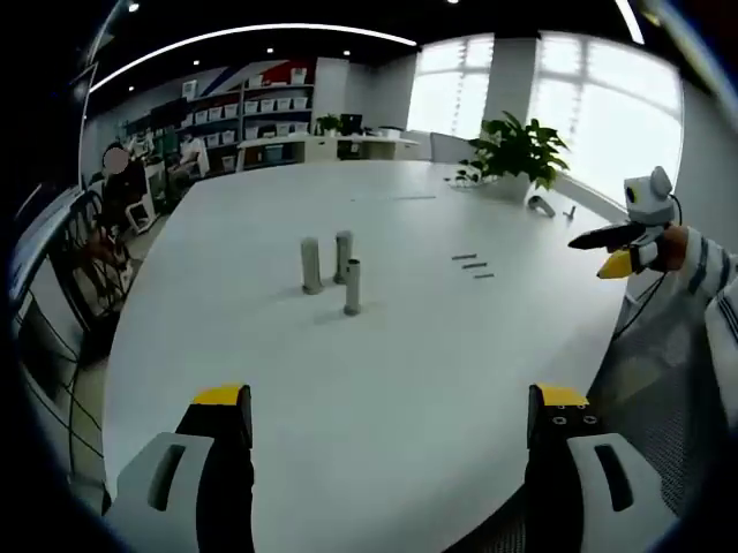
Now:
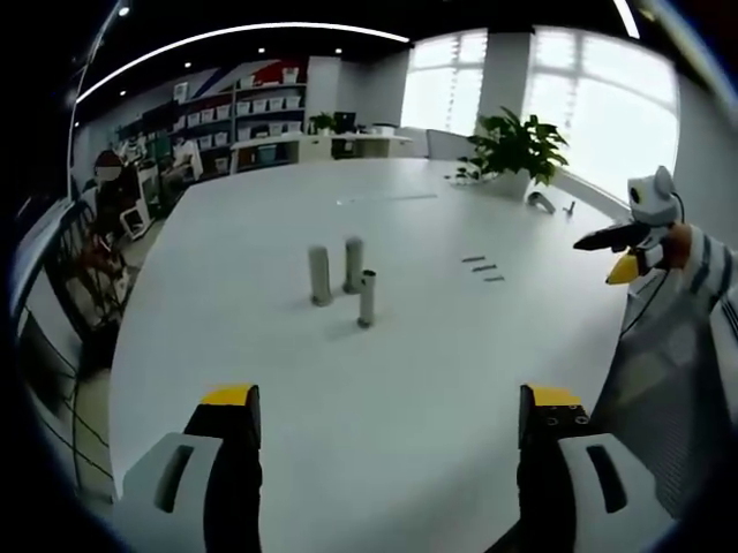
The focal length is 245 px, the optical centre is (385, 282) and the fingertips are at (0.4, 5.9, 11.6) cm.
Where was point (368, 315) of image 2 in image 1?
[354, 303]
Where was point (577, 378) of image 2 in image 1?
[567, 376]
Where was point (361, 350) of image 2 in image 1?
[348, 340]
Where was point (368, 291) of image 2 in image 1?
[353, 280]
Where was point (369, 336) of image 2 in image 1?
[357, 326]
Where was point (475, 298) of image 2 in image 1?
[464, 294]
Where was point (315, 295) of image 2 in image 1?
[306, 284]
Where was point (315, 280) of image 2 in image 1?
[306, 270]
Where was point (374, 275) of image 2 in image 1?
[358, 264]
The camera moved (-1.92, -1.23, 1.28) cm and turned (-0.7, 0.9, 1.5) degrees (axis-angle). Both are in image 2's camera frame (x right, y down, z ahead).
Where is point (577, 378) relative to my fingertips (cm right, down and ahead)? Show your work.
In image 1: (567, 376)
Lens distortion: too large to triangulate
Depth by eye ≈ 20.0 cm
Right of the camera ≈ 22.1 cm
Down from the camera ≈ 11.0 cm
Offset = (right, down, depth) - fingertips = (22.1, 11.0, 20.0) - (0.4, 5.9, 11.6) = (21.7, 5.1, 8.4) cm
Between the fingers? no
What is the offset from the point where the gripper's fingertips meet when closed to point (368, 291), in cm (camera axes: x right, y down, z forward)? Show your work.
In image 1: (353, 280)
Lens distortion: small
Corrected for the turn = (353, 280) rotated by (0.7, -0.9, -1.5) degrees = (349, 278)
Shift in x = 349 - 368 = -19 px
Pixels from centre = 349 - 385 = -36 px
Depth = (focal length × move right - pixels from centre × move ahead) / shift = (245 × (-1.92) - (-36) × 1.28) / (-19) = (-470.4 - (-46.08)) / (-19) = -424.32 / (-19) = 22.3 cm
Right of the camera = (x - centre x) × depth / focal length = (368 - 385) × 22.3 / 245 = -1.5 cm
Down from the camera = (y - centre y) × depth / focal length = (291 - 282) × 22.3 / 245 = 0.8 cm
Offset = (right, down, depth) - fingertips = (-1.5, 0.8, 22.3) - (0.4, 5.9, 11.6) = (-1.9, -5.1, 10.7) cm
Between the fingers? no
